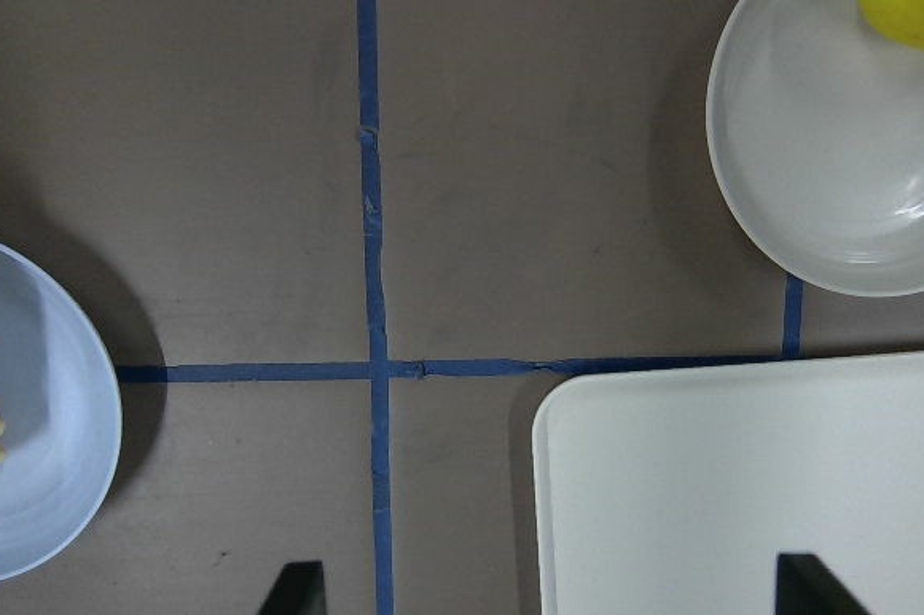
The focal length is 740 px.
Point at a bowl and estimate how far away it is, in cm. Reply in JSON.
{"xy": [53, 384], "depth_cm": 41.3}
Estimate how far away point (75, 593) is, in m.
0.437
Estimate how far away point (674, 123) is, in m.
0.409
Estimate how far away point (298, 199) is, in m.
0.407
